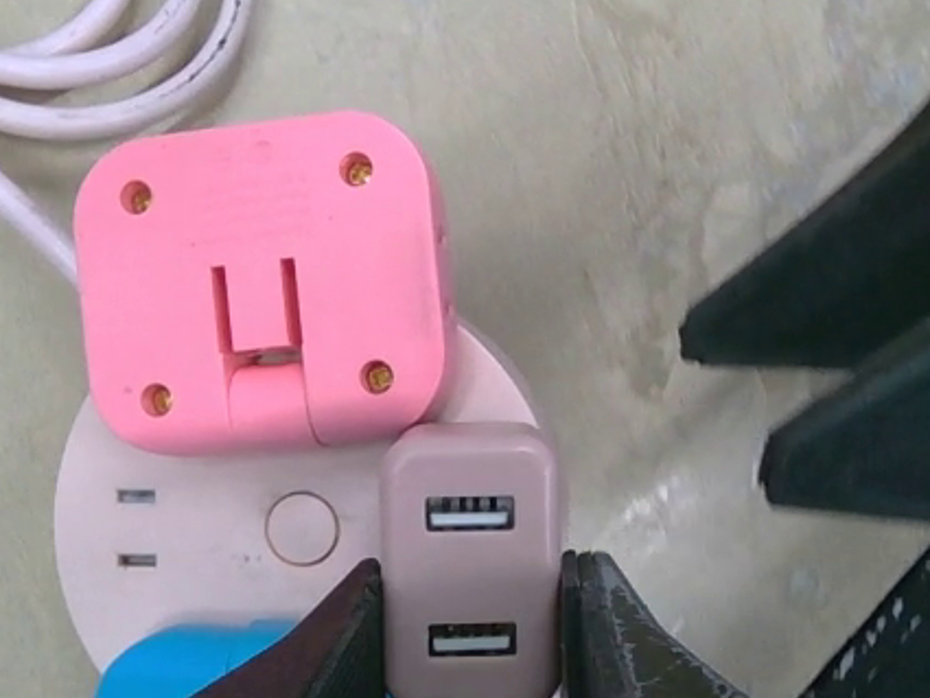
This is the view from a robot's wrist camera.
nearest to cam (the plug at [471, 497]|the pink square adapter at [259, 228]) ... the plug
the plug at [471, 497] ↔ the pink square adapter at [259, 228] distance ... 6.5 centimeters
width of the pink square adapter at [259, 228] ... 6.4 centimeters
